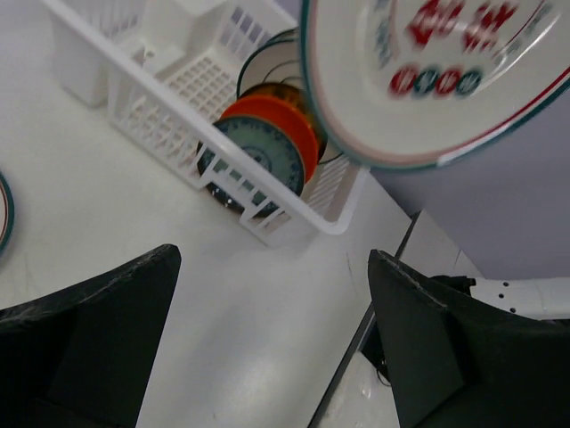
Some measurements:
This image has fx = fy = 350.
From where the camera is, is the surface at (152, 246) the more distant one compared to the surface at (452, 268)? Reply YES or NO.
NO
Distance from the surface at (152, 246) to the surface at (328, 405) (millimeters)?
313 millimetres
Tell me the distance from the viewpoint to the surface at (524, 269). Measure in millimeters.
741 millimetres
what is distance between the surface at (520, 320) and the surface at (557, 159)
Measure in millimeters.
678 millimetres
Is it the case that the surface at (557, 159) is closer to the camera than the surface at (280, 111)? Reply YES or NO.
NO
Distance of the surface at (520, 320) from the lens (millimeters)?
76 millimetres
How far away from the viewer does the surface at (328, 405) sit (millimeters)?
464 millimetres
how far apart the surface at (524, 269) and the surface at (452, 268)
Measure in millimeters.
150 millimetres
